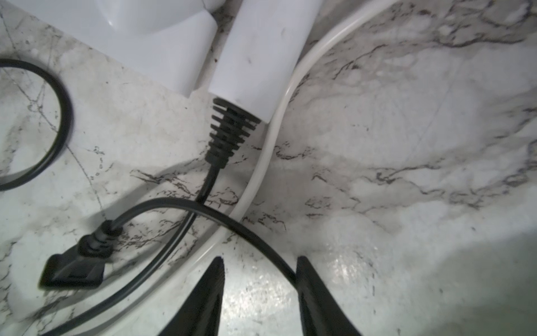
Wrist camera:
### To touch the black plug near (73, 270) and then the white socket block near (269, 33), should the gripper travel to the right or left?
right

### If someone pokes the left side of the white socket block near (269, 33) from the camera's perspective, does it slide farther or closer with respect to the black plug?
farther

